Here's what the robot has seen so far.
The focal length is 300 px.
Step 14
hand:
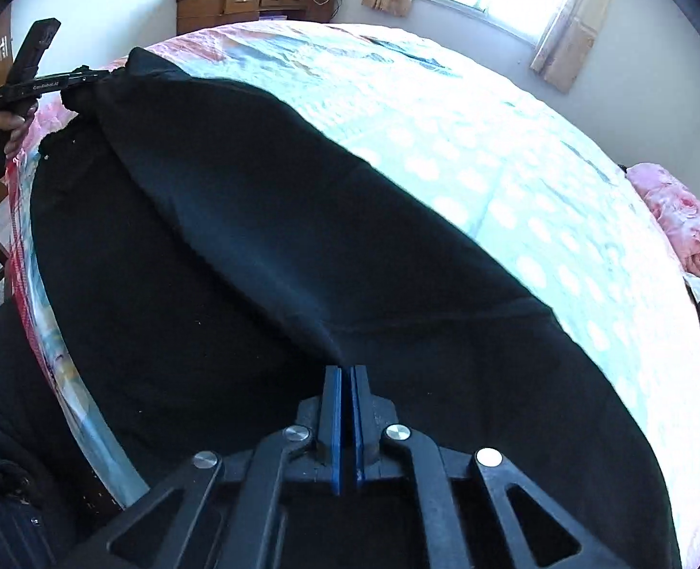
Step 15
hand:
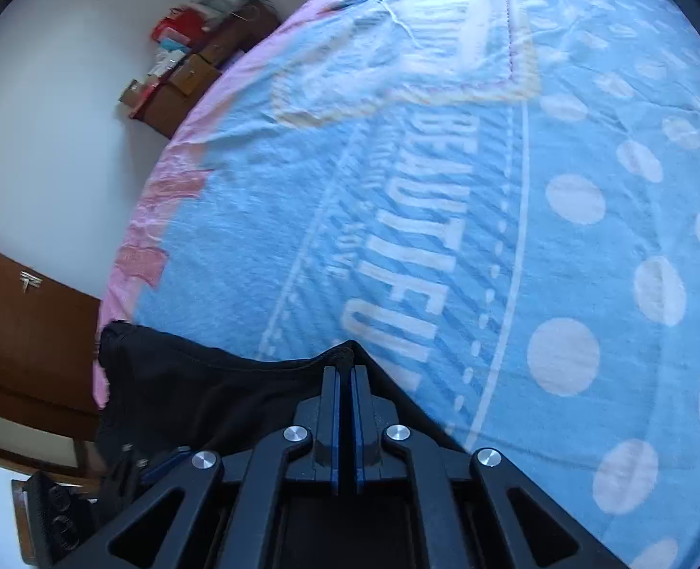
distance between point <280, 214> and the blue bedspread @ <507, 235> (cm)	15.3
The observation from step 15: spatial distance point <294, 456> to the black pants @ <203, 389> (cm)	12.2
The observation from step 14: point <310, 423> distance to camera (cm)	8.1
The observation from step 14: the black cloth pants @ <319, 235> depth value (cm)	16.0
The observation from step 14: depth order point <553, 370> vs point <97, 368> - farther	point <553, 370>
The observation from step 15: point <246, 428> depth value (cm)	13.5
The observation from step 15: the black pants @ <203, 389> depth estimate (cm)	16.1
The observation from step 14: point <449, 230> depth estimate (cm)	16.0
